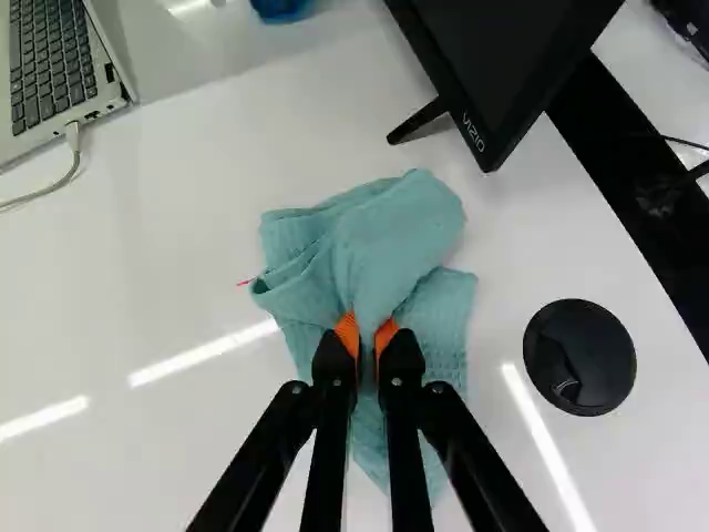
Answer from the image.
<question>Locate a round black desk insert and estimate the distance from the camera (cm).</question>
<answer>(578, 355), 21 centimeters</answer>
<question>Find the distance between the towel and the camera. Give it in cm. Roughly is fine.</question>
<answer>17 centimeters</answer>
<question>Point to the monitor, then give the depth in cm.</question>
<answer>(510, 57), 14 centimeters</answer>
